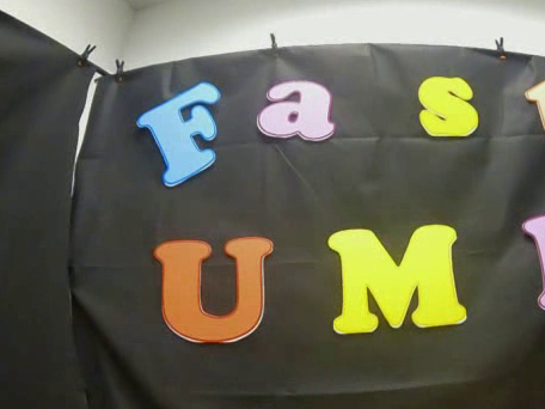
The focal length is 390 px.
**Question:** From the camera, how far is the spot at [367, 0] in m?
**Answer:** 1.701 m.

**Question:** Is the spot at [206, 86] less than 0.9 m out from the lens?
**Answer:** no

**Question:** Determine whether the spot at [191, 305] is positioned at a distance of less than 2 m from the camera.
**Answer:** yes

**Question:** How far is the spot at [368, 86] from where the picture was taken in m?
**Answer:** It's about 1.132 m away.

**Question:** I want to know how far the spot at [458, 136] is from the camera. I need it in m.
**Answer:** It's about 1.033 m away.

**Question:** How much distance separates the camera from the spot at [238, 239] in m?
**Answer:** 0.982 m or so.

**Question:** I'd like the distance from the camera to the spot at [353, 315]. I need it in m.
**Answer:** About 0.879 m.

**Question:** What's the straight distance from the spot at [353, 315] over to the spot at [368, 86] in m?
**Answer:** Straight line: 0.784 m.

